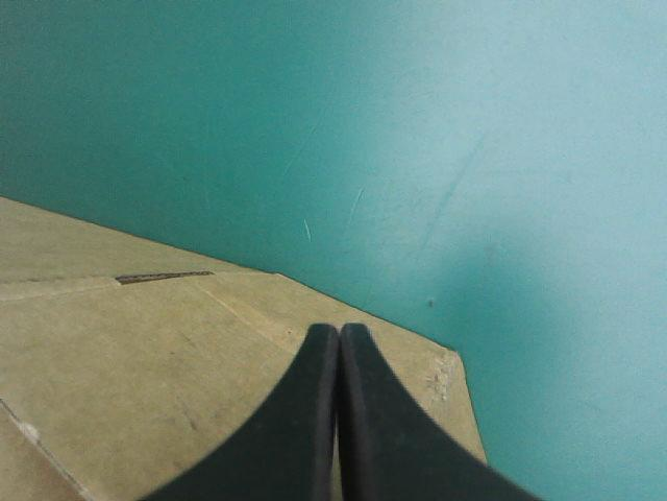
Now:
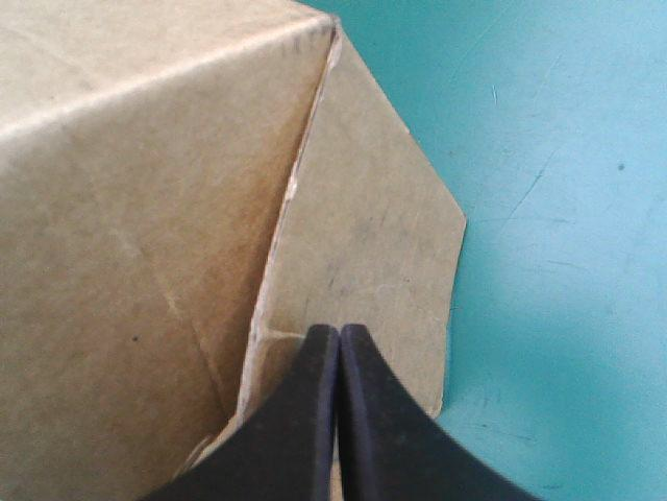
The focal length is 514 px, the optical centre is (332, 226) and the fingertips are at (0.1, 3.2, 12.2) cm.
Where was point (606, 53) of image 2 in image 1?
[402, 186]
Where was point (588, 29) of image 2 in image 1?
[383, 161]
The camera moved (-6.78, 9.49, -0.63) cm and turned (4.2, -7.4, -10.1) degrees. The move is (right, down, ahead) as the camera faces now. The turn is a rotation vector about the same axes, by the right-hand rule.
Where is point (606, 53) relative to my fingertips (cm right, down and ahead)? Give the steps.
Same point in image 1: (402, 186)
Lens distortion: small
Corrected for the turn = (402, 186) rotated by (-4.2, 7.4, 10.1) degrees = (473, 242)
Disparity in y = 242 - 53 = 189 px
Pixels from centre = 242 - 226 = 16 px
Depth = (focal length * move down - pixels from centre * move ahead) / disparity = (514 * 9.49 - 16 * (-0.63)) / 189 = (4877.86 - (-10.08)) / 189 = 4887.94 / 189 = 25.9 cm
Right of the camera ≈ 13.6 cm
Down from the camera ≈ -8.6 cm
From the fingertips = (right, down, depth) - fingertips = (13.6, -8.6, 25.9) - (0.1, 3.2, 12.2) = (13.5, -11.8, 13.7) cm
Between the fingers? no
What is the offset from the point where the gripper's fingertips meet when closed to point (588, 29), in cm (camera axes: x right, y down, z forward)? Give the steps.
Same point in image 1: (383, 161)
Lens distortion: small
Corrected for the turn = (383, 161) rotated by (-4.2, 7.4, 10.1) degrees = (458, 214)
Disparity in y = 214 - 29 = 185 px
Pixels from centre = 214 - 226 = -12 px
Depth = (focal length * move down - pixels from centre * move ahead) / disparity = (514 * 9.49 - (-12) * (-0.63)) / 185 = (4877.86 - 7.56) / 185 = 4870.3 / 185 = 26.3 cm
Right of the camera ≈ 12.9 cm
Down from the camera ≈ -9.9 cm
From the fingertips = (right, down, depth) - fingertips = (12.9, -9.9, 26.3) - (0.1, 3.2, 12.2) = (12.8, -13.1, 14.1) cm
Between the fingers? no
